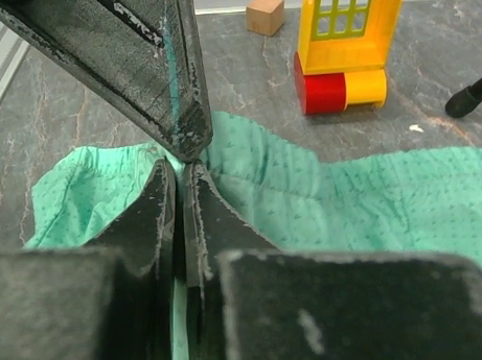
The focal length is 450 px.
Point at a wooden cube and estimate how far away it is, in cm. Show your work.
Location: (267, 5)
Edge pixels: (245, 10), (283, 18)
Apparent size = sqrt((283 - 245)^2 + (18 - 10)^2) = 39 px
Actual size: about 4.0 cm
Depth = focal length * actual size / apparent size = 450 * 4.0 / 39 = 46.2 cm
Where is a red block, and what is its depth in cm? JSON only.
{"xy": [319, 89], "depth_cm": 36.4}
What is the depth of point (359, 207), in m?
0.268
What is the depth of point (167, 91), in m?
0.137
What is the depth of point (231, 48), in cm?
46.8
